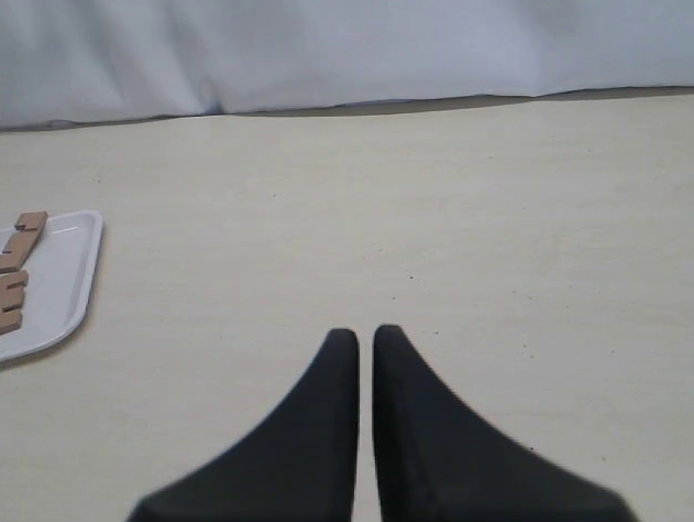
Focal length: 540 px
larger camera distance pixel (570, 225) or pixel (603, 160): Pixel (603, 160).
larger camera distance pixel (144, 186) or pixel (298, 358): Pixel (144, 186).
larger camera distance pixel (685, 141) or pixel (508, 30): Pixel (508, 30).
real distance pixel (298, 358) to pixel (685, 141): 0.431 m.
pixel (570, 225) distance from pixel (362, 173): 0.212 m.
pixel (144, 186) ↔ pixel (508, 30) distance: 0.443 m.
distance camera to pixel (362, 173): 0.560 m.
